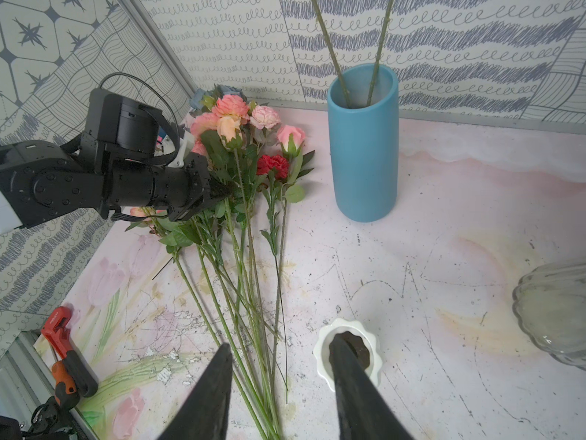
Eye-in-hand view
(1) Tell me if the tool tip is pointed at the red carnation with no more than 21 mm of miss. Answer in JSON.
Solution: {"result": false}
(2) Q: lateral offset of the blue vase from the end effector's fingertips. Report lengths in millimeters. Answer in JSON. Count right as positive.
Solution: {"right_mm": 87}
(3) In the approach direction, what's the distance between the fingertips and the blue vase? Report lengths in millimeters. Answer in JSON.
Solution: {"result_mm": 205}
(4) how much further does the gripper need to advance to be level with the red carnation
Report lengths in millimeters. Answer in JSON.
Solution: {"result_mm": 389}
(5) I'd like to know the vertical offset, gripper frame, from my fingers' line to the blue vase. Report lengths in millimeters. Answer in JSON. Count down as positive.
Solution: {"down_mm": -48}
